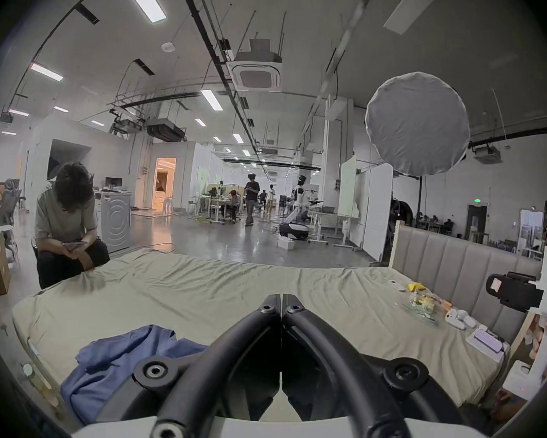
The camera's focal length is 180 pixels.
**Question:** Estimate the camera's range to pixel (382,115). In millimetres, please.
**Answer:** 1047mm or so.

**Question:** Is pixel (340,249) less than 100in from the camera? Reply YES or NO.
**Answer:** NO

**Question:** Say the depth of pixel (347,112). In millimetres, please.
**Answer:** The camera is 5828mm from pixel (347,112).

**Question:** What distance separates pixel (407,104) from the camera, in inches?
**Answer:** Roughly 33.7in.

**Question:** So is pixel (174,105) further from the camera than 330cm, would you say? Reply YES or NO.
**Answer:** YES

